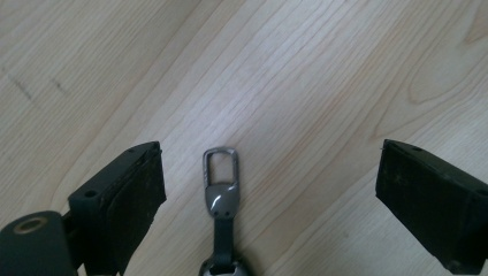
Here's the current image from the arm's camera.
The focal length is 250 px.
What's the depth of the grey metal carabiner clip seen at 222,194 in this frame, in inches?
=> The camera is 5.9 inches from the grey metal carabiner clip seen at 222,194.
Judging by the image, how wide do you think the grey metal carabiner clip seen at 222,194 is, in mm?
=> About 21 millimeters, judging by the image.
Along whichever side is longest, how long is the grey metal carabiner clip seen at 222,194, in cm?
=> It's 4.2 centimeters long.
